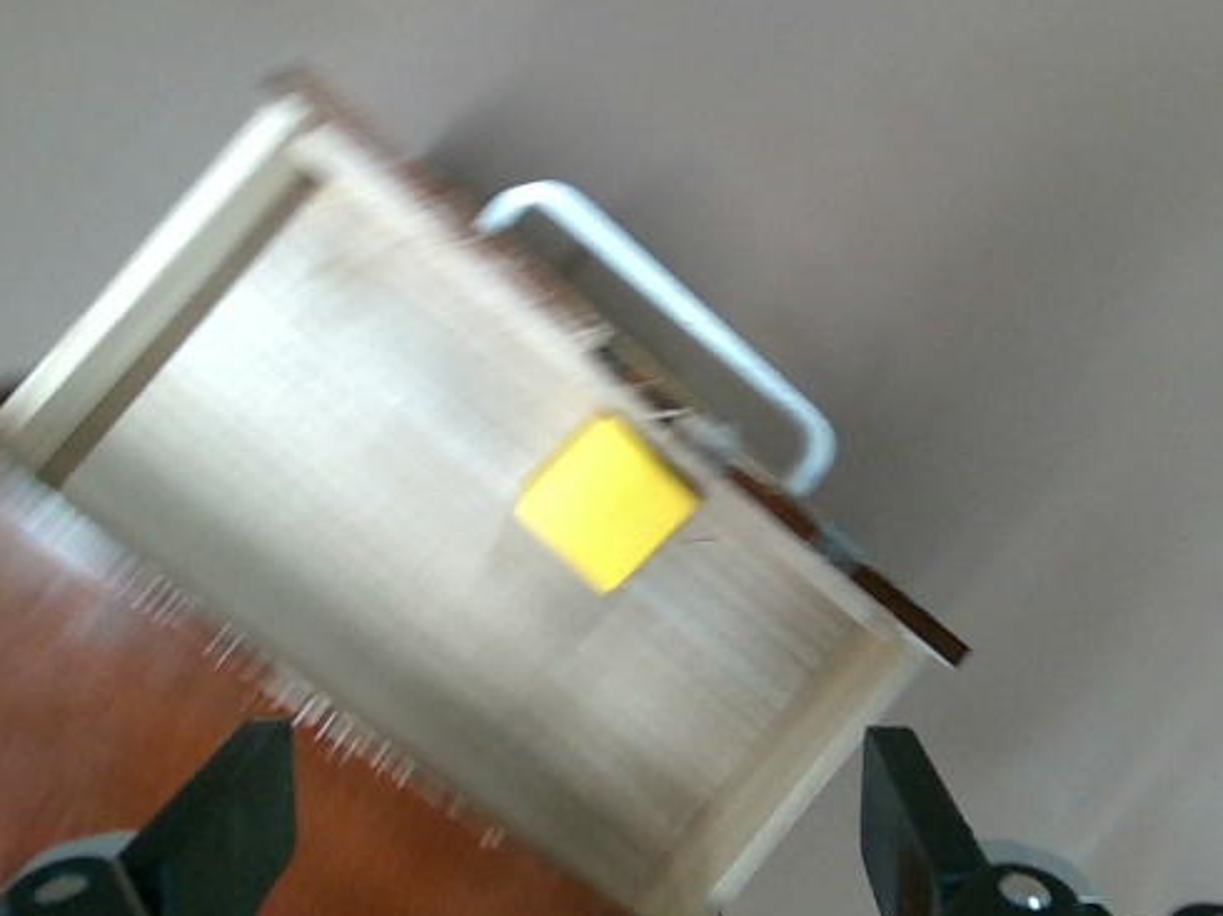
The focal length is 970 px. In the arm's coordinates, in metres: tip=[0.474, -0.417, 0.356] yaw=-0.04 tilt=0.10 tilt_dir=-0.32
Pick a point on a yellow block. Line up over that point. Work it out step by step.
Yellow block: pixel (602, 502)
Where the gripper would land: (564, 485)
Gap right in the picture ≈ 0.014 m
Gap up in the picture ≈ -0.006 m
Picture right, in the arm's axes = (cos(yaw), sin(yaw)) = (cos(-0.04), sin(-0.04)) = (0.999, -0.040)
Picture up, in the arm's axes = (-sin(yaw), cos(yaw)) = (0.040, 0.999)
Move = gap right · picture right + gap up · picture up = 0.014 · (0.999, -0.040) + (-0.006) · (0.040, 0.999) = (0.014, -0.007) m
Goal = tip + move = (0.474, -0.417) + (0.014, -0.007) = (0.488, -0.424) m
Length of the move = √(0.014² + (-0.007)²) = 0.016 m
Lined up before moving (within 0.02 m)? 0.016 < 0.02, so yes
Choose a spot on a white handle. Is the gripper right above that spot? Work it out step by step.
White handle: pixel (580, 223)
Where the gripper would land: (564, 485)
Gap right in the picture ≈ 0.011 m
Gap up in the picture ≈ 0.102 m
Picture right, in the arm's axes = (cos(yaw), sin(yaw)) = (cos(-0.04), sin(-0.04)) = (0.999, -0.040)
Picture up, in the arm's axes = (-sin(yaw), cos(yaw)) = (0.040, 0.999)
Move = gap right · picture right + gap up · picture up = 0.011 · (0.999, -0.040) + 0.102 · (0.040, 0.999) = (0.015, 0.101) m
Goal = tip + move = (0.474, -0.417) + (0.015, 0.101) = (0.489, -0.316) m
Length of the move = √(0.015² + 0.101²) = 0.102 m
Lined up (within 0.02 m)? 0.102 ≥ 0.02, so no
